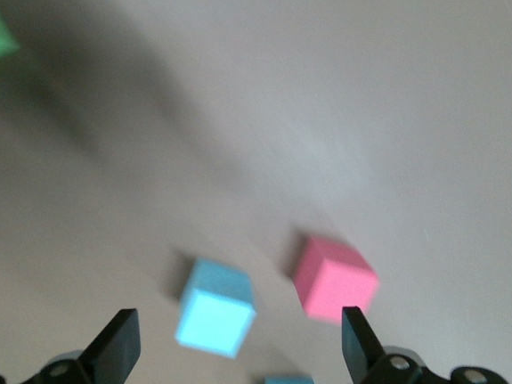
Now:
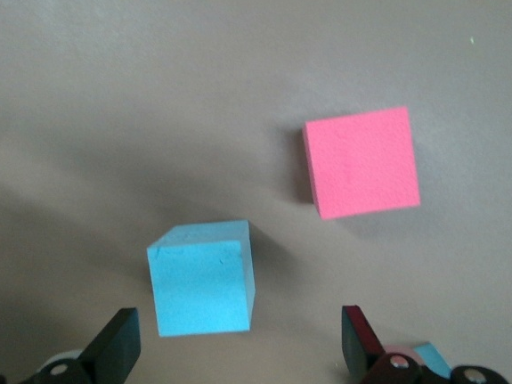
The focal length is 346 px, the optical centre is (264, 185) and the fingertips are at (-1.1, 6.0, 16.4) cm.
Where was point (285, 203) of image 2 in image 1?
[276, 275]
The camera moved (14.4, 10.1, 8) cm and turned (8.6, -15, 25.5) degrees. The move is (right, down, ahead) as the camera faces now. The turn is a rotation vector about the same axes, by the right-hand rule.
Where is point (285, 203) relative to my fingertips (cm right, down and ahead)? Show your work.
In image 1: (276, 275)
Lens distortion: small
With the camera's turn undone = (276, 275) rotated by (-8.6, 15, -25.5) degrees = (425, 302)
Shift in x = 425 - 285 = 140 px
Pixels from centre = 425 - 264 = 161 px
Depth = (focal length · move right - pixels from centre · move ahead) / shift = (346 · 14.4 - 161 · 8) / 140 = (4982.4 - 1288) / 140 = 3694.4 / 140 = 26.4 cm
Right of the camera = (x - centre x) · depth / focal length = (285 - 264) · 26.4 / 346 = 1.6 cm
Down from the camera = (y - centre y) · depth / focal length = (203 - 185) · 26.4 / 346 = 1.4 cm
From the fingertips = (right, down, depth) - fingertips = (1.6, 1.4, 26.4) - (-1.1, 6.0, 16.4) = (2.7, -4.6, 10.0) cm
Would the fingertips close on that exact spot? no
